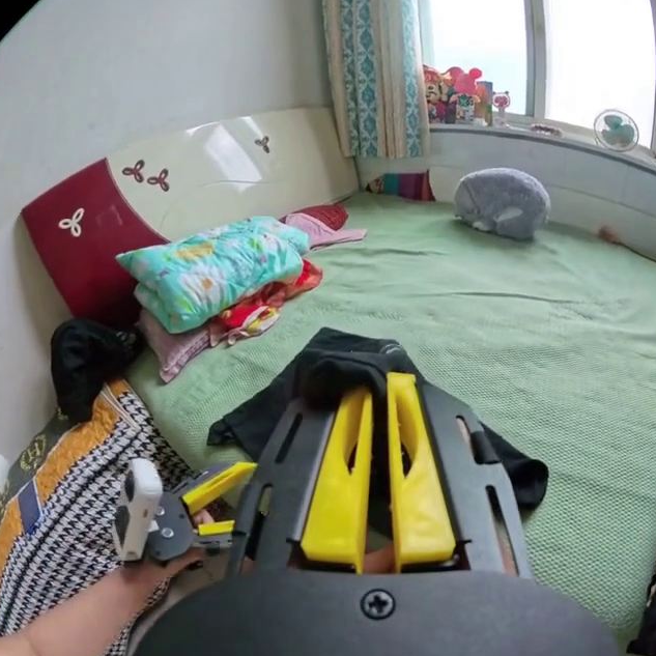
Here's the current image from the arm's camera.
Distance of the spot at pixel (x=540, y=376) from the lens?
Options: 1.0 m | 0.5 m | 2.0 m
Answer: 0.5 m
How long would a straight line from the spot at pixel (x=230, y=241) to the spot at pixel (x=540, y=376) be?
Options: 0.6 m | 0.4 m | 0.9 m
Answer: 0.9 m
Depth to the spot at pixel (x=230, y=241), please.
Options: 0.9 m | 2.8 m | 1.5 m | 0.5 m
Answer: 0.9 m
